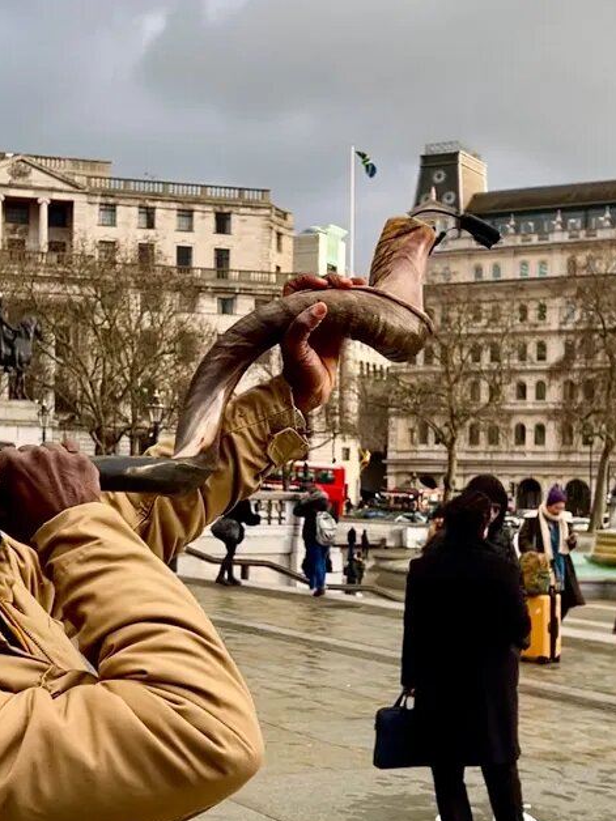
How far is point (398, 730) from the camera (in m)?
6.574
